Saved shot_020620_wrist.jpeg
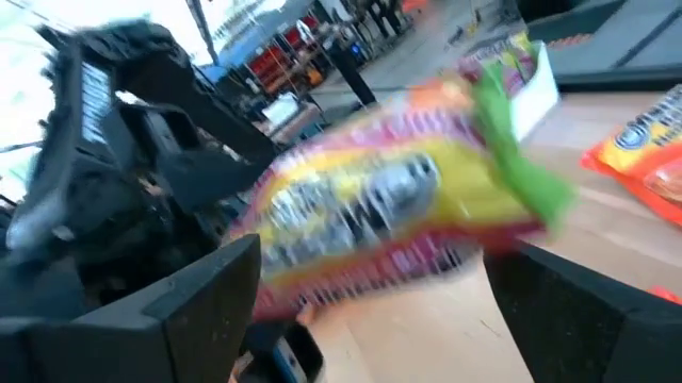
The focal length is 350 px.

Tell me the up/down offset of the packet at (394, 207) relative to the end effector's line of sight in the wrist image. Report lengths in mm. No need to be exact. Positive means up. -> 18
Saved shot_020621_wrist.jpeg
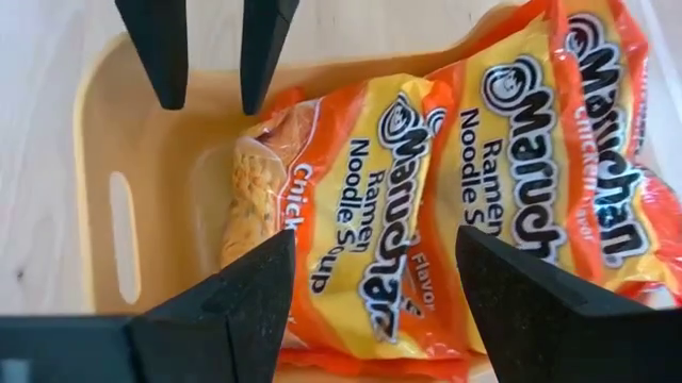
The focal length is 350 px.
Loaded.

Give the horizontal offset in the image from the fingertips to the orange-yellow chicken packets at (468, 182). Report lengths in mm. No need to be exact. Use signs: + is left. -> -34
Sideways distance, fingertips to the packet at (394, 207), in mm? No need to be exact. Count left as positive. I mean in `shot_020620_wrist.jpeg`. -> -4
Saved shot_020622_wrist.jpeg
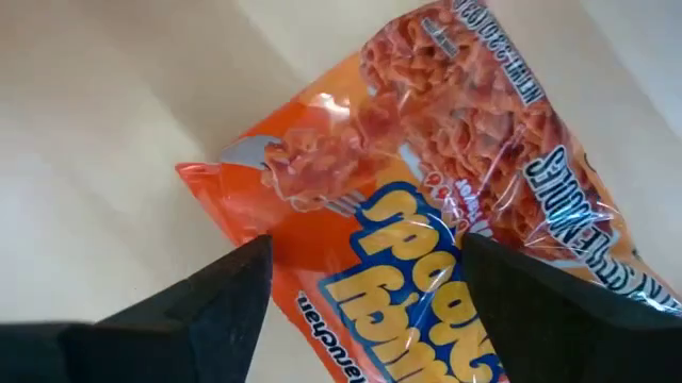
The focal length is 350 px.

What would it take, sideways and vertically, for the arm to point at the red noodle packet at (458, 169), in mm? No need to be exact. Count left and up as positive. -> -25, 25
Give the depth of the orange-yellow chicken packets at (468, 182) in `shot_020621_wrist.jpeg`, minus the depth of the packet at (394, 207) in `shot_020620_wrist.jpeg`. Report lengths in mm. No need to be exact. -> 27
